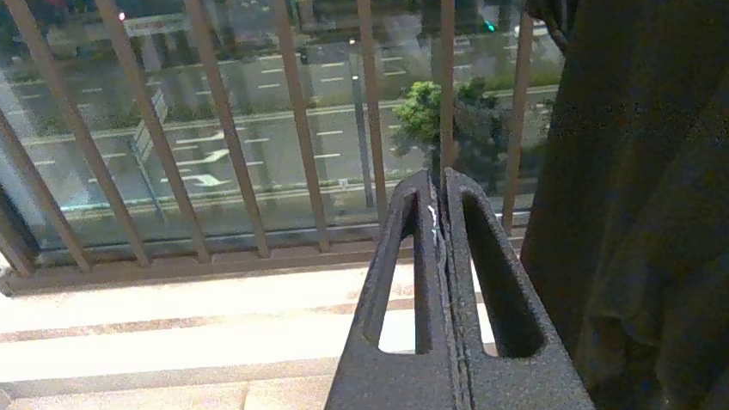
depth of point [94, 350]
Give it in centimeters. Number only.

124.3

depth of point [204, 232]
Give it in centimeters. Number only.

114.3

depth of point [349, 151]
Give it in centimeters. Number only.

102.7

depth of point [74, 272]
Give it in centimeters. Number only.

116.7

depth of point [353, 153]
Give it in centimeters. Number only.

103.0

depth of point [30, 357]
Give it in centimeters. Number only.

124.7

